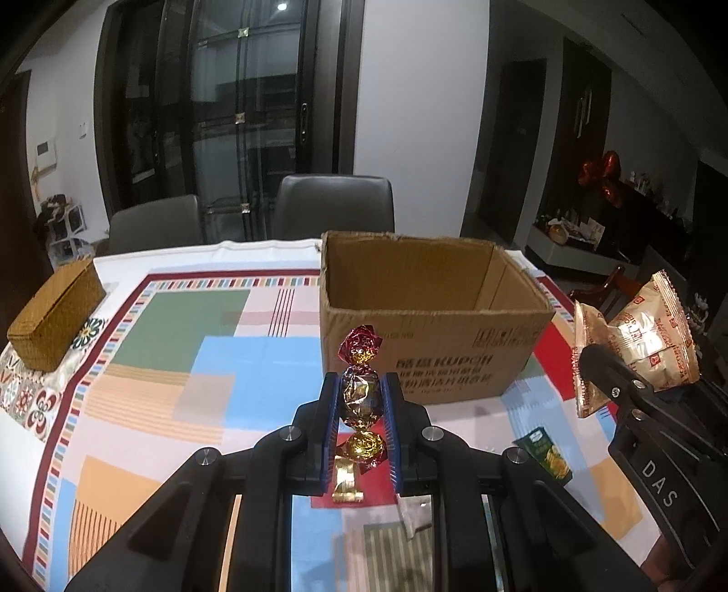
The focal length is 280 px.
**Question:** What is the distance between the camera and the point at (531, 349)?
**Answer:** approximately 10.4 in

**Question:** Identify the one closer to the camera: the point at (262, 160) or the point at (573, 217).
**Answer:** the point at (262, 160)

**Question:** Determine whether the point at (336, 298) is positioned farther from the camera than the point at (227, 121). True or false?
**Answer:** false

